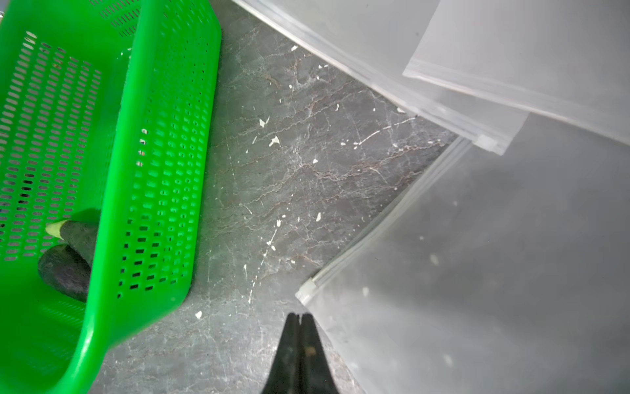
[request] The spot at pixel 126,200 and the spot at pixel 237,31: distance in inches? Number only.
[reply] 8.4
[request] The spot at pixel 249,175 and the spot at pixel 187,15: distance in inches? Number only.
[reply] 5.3
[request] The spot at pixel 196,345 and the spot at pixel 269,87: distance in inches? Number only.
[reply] 9.4
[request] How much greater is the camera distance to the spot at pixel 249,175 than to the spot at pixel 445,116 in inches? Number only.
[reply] 2.2
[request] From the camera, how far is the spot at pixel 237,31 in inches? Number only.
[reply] 9.7
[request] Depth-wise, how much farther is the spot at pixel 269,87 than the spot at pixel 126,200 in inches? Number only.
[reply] 3.6
